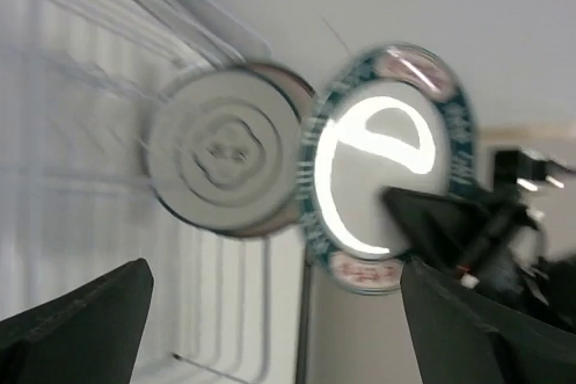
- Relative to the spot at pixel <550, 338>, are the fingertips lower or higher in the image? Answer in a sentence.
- The fingertips are higher in the image.
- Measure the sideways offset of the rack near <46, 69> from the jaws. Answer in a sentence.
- Laterally, the rack near <46, 69> lies away from the gripper tips by 212 mm to the left.
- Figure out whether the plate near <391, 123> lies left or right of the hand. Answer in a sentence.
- Compared with the jaws, the plate near <391, 123> is off to the right.
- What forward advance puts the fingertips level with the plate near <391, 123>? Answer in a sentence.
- The gripper's remaining advance to be level with the plate near <391, 123> is 189 mm.
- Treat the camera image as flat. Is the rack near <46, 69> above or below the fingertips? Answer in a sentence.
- The rack near <46, 69> appears above the fingertips in the camera image.
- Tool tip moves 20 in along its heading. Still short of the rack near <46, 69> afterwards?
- no
